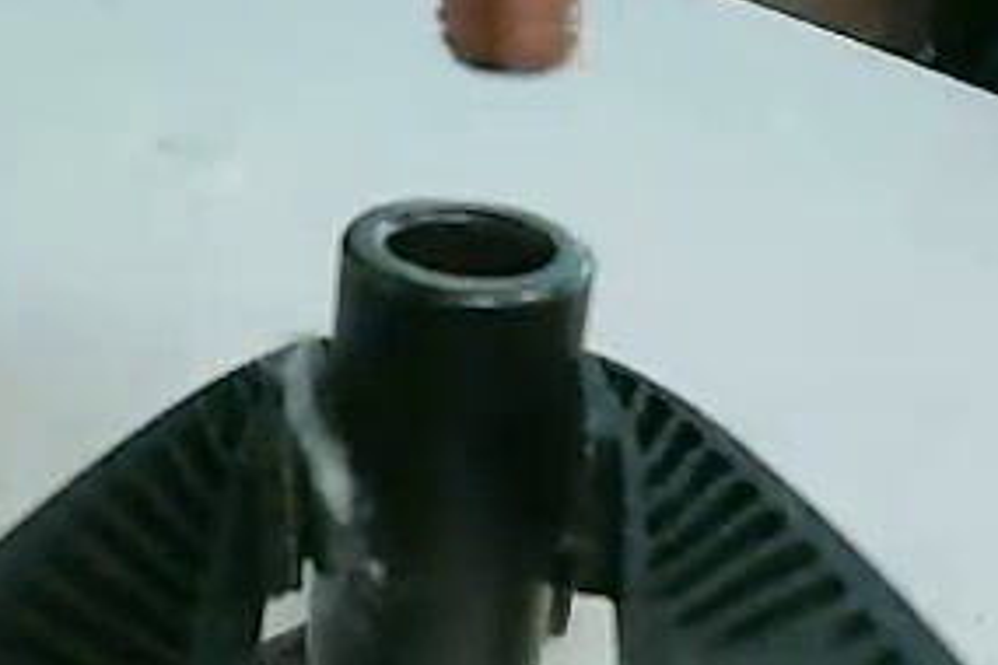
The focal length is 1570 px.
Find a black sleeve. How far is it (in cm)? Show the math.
Pixel: (460, 467)
Edges: (300, 450), (583, 471)
Apparent size = sqrt((583 - 300)^2 + (471 - 450)^2) = 284 px
Real size: about 2.2 cm
Depth = focal length * real size / apparent size = 1570 * 2.2 / 284 = 12.2 cm
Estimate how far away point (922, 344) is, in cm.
35.5
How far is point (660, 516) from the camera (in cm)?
11.2
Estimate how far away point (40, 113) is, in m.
0.41
